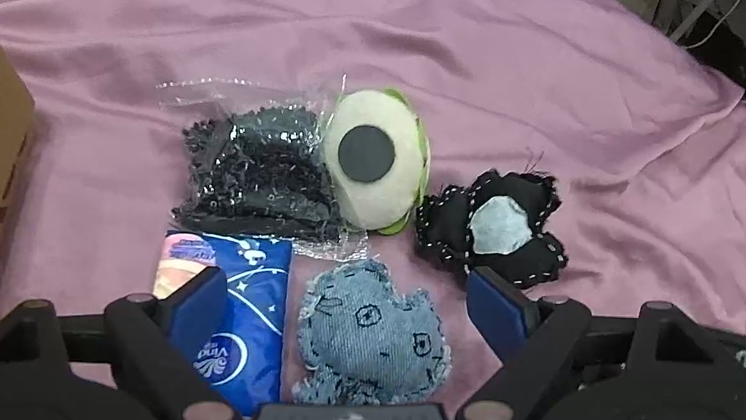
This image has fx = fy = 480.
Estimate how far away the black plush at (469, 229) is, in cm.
20.6
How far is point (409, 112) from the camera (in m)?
0.201
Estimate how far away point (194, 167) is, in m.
0.196
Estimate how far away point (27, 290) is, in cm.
16.4
